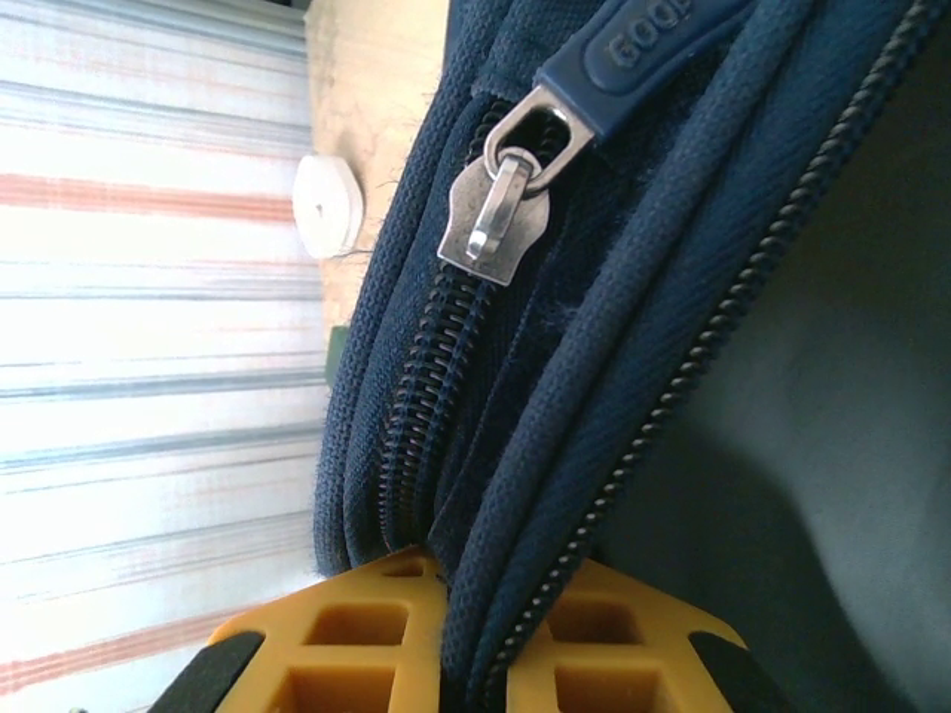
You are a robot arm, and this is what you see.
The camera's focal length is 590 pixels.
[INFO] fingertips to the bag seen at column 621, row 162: 64 mm.
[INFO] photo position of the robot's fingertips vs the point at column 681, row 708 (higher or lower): Higher.
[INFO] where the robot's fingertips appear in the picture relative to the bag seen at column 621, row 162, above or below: Below.
